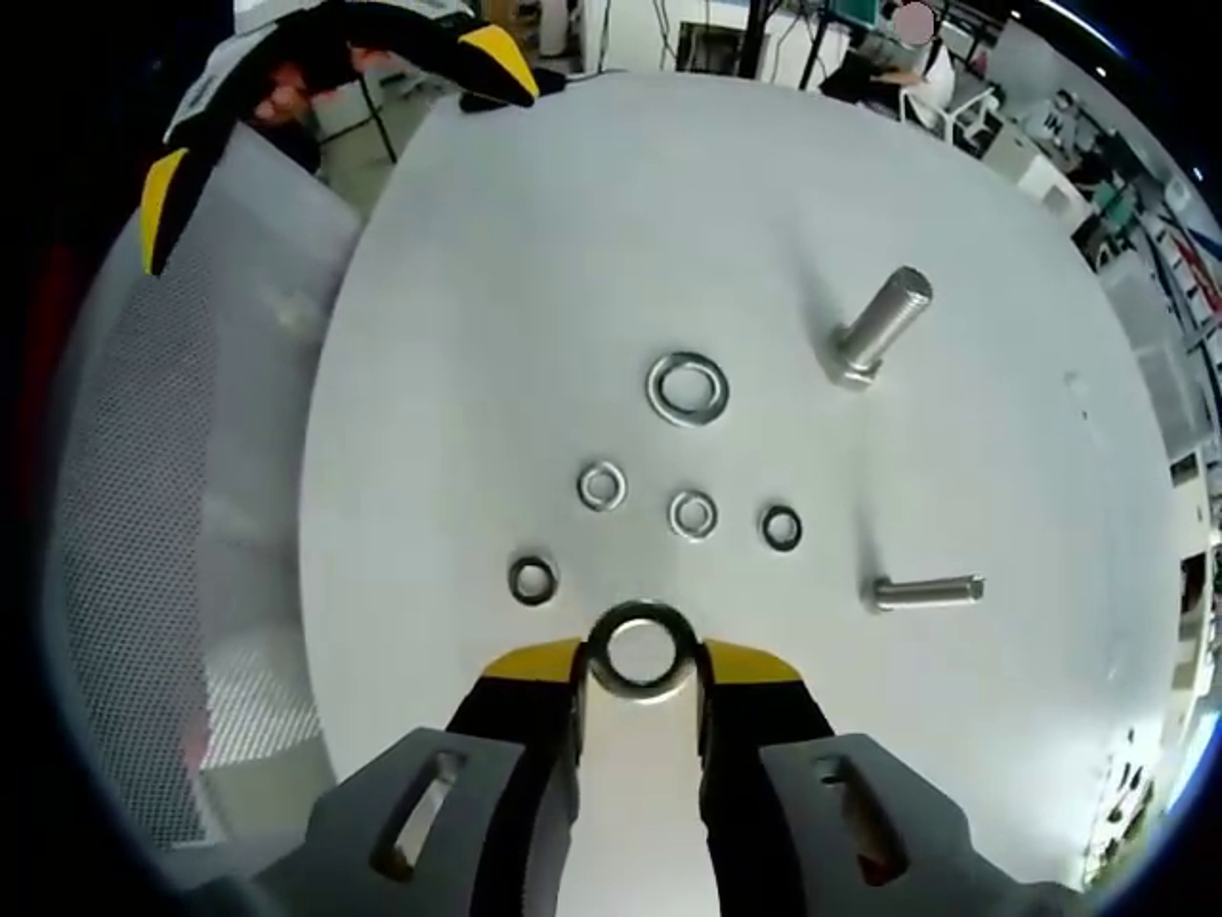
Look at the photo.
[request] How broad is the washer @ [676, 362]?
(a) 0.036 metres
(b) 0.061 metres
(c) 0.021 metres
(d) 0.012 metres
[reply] (a) 0.036 metres
